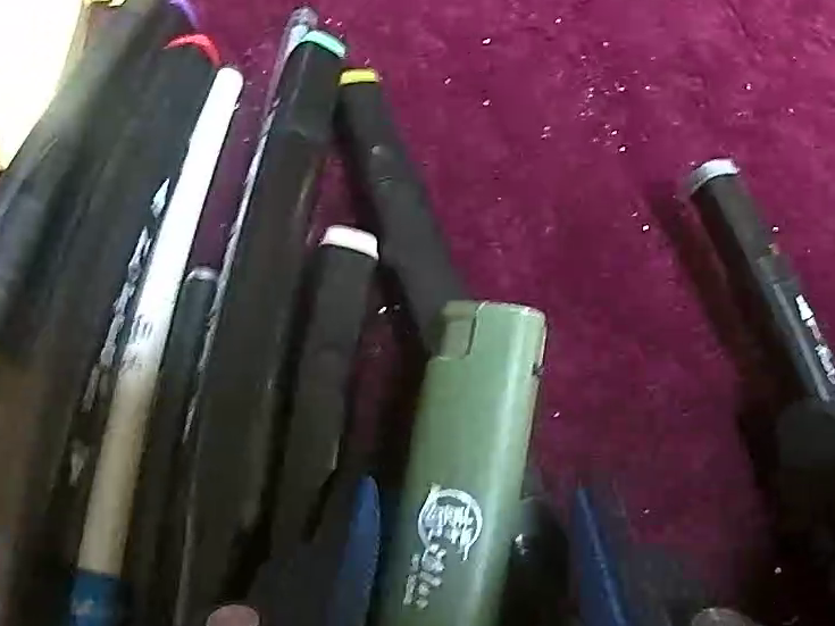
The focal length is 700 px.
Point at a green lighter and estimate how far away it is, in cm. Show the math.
Position in the image: (454, 527)
Opposite edges: (397, 507), (514, 533)
Apparent span = √((514 - 397)² + (533 - 507)²) = 120 px
Physical span ≈ 2.0 cm
Distance from the camera = focal length · physical span / apparent span = 700 · 2.0 / 120 = 11.7 cm
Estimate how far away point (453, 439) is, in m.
0.118
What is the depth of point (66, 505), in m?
0.098
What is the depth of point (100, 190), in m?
0.123
